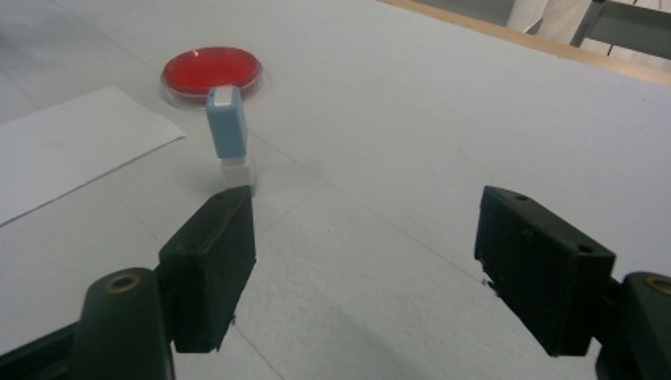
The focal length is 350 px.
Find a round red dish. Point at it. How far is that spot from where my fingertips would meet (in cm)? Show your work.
Where the fingertips would meet: at (362, 209), depth ≈ 11.2 cm
Round red dish: at (208, 67), depth ≈ 28.6 cm
Ahead = object depth − fingertip depth = 28.6 − 11.2 = 17.4 cm
Right of the fingertips ≈ -11.4 cm
Down from the fingertips ≈ -10.8 cm
Straight-line distance = √(ahead² + right² + down²) = √(17.4² + (-11.4)² + (-10.8)²) = 23.4 cm
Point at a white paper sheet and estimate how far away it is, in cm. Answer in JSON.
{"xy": [65, 144], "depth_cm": 23.1}
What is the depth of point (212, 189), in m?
0.205
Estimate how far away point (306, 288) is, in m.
0.162
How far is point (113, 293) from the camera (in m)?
0.060
